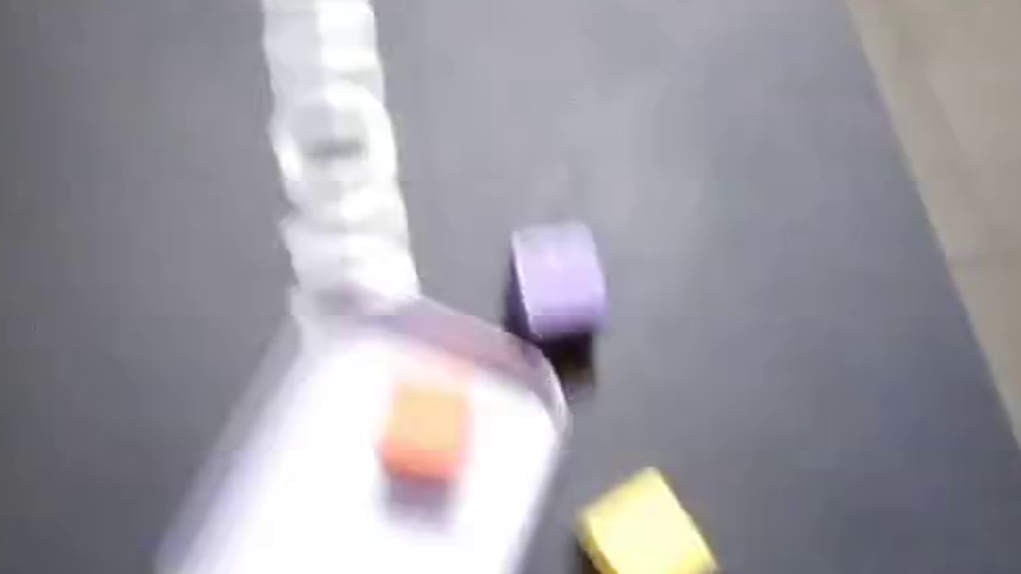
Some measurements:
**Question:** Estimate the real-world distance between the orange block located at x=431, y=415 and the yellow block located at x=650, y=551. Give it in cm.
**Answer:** 7

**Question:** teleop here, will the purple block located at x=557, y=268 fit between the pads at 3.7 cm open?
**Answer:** yes

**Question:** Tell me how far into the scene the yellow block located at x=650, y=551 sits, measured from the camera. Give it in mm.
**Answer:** 202

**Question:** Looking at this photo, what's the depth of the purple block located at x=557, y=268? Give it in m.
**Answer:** 0.23

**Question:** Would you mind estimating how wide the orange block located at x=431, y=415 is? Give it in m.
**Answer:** 0.02

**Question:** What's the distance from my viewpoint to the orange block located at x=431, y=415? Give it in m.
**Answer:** 0.21

